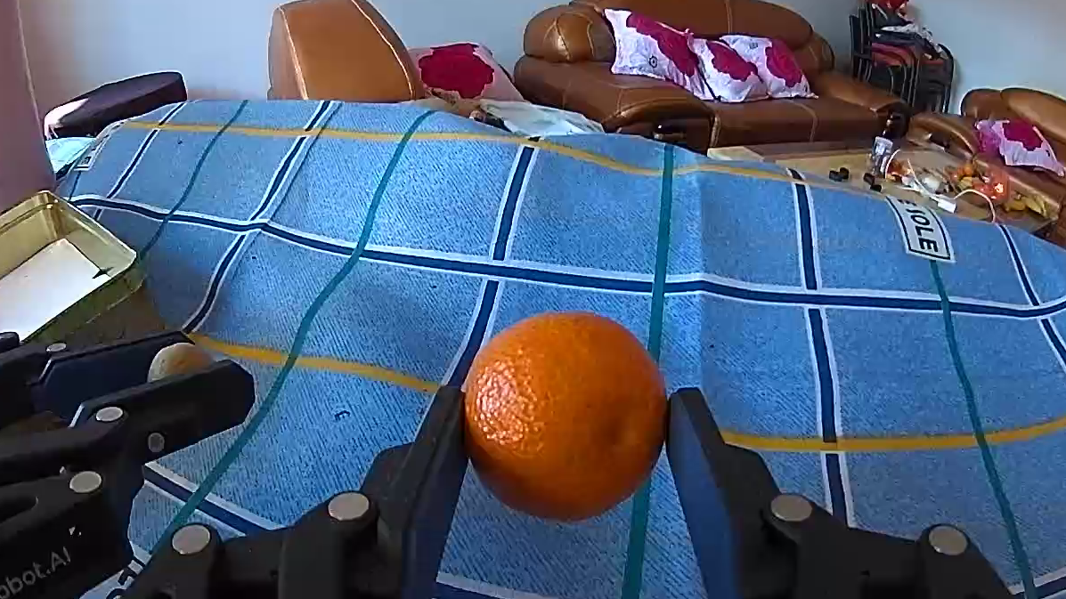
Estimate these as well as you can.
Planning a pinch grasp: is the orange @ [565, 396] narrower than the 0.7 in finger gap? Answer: no
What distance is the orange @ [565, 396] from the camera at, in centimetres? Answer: 10.4 cm
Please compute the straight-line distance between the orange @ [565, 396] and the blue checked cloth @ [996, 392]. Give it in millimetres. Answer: 234 mm
